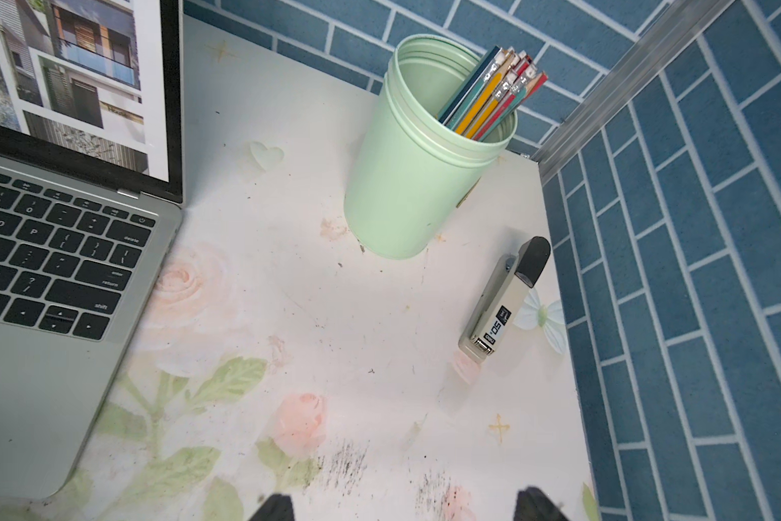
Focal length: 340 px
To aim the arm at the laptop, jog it 27.8 cm to the left and 4.3 cm up.
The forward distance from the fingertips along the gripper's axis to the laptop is 21.1 cm.
